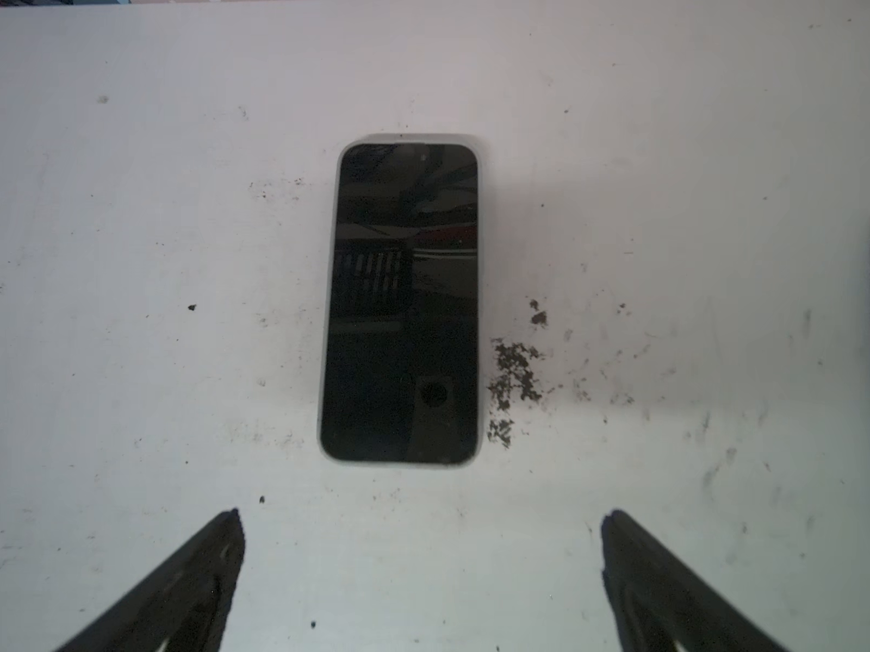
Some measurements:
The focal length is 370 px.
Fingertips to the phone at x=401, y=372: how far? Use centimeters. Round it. 8 cm
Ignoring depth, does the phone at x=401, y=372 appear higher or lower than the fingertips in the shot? higher
